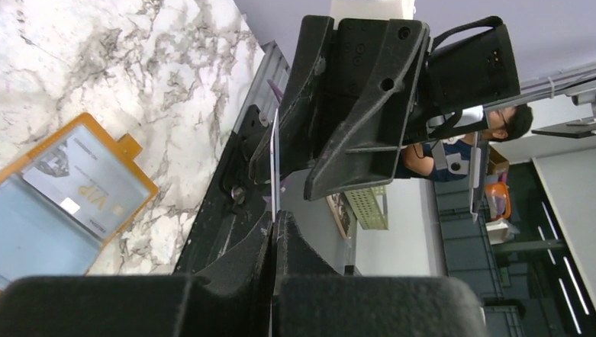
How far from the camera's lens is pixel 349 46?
0.742 feet

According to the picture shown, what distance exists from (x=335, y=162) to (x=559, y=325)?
2788 mm

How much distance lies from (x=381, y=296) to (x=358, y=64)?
212 millimetres

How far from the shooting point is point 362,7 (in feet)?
0.74

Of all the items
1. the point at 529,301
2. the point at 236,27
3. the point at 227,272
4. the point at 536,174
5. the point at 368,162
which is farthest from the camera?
the point at 536,174

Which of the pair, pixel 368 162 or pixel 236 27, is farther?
pixel 236 27

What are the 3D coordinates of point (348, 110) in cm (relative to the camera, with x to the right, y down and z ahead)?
(3.5, -4.1, 23.3)

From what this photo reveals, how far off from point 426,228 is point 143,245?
242.4 cm

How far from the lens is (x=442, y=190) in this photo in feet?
8.53

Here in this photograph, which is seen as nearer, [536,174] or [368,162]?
[368,162]

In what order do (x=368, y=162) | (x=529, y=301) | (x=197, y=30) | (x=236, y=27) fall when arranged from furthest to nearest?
(x=529, y=301), (x=236, y=27), (x=197, y=30), (x=368, y=162)

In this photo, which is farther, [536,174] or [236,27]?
[536,174]

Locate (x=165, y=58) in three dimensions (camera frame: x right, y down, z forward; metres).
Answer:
(-0.176, -0.146, 0.435)

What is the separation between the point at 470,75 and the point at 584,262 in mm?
2823

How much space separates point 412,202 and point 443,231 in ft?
1.02

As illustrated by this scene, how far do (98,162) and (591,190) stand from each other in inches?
129.58

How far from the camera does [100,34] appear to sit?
1.159ft

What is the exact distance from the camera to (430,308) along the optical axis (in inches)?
1.25

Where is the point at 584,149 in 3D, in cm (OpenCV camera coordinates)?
(234.1, -15.9, 272.5)

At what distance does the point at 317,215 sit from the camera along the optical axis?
77.8 cm

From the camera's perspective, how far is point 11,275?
23.3cm

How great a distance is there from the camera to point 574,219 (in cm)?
245.0

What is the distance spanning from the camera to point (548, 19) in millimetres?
615
